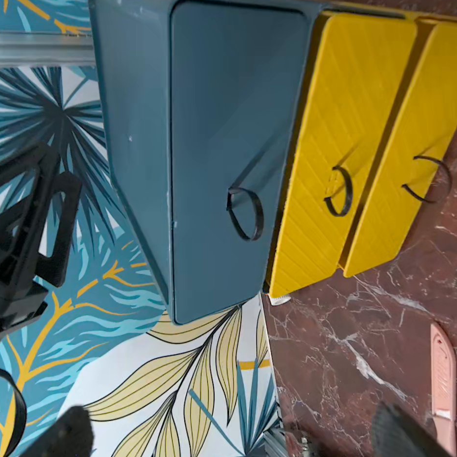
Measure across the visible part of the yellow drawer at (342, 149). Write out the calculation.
Physical span ≈ 17.9 cm
Opposite edges: (314, 282), (371, 16)
Span in pixels = sqrt((371 - 314)^2 + (282 - 16)^2) = 272 px
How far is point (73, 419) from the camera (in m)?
0.088
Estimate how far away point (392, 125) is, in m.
0.221
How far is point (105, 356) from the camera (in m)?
0.555
